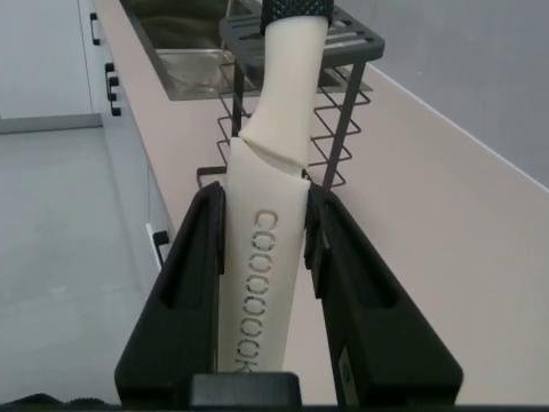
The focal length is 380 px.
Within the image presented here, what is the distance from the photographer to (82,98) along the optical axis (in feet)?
4.831

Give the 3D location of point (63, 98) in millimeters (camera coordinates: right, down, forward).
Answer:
(-852, -433, 1442)

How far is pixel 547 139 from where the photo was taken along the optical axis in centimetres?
61.3

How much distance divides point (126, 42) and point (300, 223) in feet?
2.443

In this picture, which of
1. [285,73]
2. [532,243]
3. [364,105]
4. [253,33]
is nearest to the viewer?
[285,73]

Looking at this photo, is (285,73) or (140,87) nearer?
(285,73)

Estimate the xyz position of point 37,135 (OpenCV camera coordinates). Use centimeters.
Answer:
(-103.0, -30.6, 154.1)

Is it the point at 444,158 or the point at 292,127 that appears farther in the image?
the point at 444,158

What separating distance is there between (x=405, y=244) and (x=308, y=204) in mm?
354

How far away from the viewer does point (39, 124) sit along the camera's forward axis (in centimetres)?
147.0

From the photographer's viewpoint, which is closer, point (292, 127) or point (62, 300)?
point (292, 127)

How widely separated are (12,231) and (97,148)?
0.483m

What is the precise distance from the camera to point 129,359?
2.53 inches

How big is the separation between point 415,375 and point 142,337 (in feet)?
0.161

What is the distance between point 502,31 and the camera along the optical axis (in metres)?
0.648

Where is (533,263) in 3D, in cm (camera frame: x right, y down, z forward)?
(29.4, 6.6, 45.7)

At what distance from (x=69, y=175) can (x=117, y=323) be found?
0.686 meters

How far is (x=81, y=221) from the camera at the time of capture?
1.258 meters

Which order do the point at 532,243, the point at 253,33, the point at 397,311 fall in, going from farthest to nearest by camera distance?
the point at 532,243 > the point at 253,33 > the point at 397,311

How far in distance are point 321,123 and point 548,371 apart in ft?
1.321

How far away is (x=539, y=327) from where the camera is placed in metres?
0.391

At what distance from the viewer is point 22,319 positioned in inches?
39.21

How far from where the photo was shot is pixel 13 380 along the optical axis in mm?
887
